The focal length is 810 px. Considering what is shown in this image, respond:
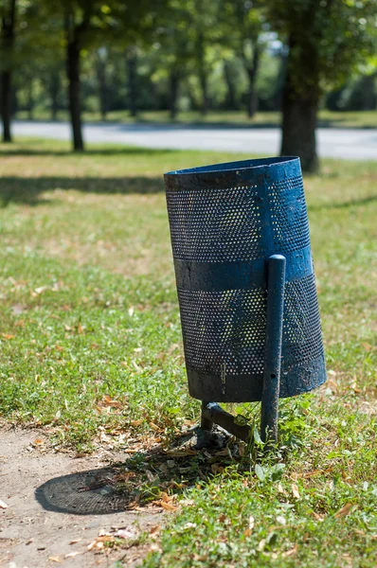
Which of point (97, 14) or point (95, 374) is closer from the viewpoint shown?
point (95, 374)

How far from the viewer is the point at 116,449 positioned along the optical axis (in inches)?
168

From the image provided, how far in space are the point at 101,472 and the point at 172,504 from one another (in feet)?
1.86

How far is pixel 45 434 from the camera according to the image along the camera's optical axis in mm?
4457

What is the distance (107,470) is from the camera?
159 inches

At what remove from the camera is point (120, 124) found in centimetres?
4569

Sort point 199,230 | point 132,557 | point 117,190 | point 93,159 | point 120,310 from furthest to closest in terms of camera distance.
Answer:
point 93,159, point 117,190, point 120,310, point 199,230, point 132,557

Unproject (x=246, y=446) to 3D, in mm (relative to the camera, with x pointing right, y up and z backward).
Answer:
(282, -787, -3939)

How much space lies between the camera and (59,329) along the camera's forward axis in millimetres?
6055

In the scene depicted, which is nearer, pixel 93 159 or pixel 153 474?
pixel 153 474

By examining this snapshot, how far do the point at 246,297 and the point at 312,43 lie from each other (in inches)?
516

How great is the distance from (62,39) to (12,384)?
2276 cm

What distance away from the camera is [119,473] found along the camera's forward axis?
399cm

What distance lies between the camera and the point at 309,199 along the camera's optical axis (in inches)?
531

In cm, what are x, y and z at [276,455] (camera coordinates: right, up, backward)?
(42, -83, -392)

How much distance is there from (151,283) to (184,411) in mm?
3256

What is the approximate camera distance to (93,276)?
26.2 feet

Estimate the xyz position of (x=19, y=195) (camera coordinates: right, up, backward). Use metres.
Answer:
(-2.91, 1.52, -13.98)

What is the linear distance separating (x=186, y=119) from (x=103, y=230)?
35.8 m

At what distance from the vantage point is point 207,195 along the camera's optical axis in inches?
148

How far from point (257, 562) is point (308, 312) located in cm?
135

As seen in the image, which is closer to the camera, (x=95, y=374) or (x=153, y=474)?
(x=153, y=474)

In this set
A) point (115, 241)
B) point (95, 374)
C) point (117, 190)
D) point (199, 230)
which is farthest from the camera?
point (117, 190)
